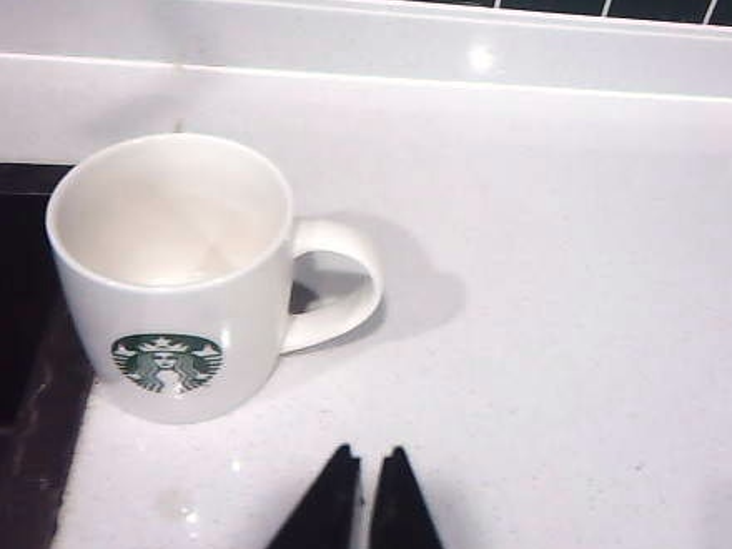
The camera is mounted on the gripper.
To make the centring error on the mug at (175, 233) worse, should the camera be rotated right or left?

right

Suppose the frame gets spun around a half turn. Would the handle at (311, 326) then be to the left or right of the mug at (175, 233)?

left

If the image were displayed upside down on a monitor, which of the handle at (311, 326) or the mug at (175, 233) would a viewer see further up the screen?

the handle

